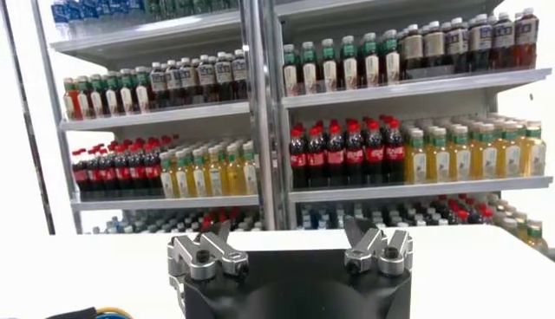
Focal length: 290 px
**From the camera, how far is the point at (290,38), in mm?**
1246

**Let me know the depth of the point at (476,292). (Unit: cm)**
34.4

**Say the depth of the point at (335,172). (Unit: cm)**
107.4

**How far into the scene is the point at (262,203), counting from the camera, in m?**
1.018

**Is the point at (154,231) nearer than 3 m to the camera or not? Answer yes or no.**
yes

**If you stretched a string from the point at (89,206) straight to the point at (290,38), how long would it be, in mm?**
1142

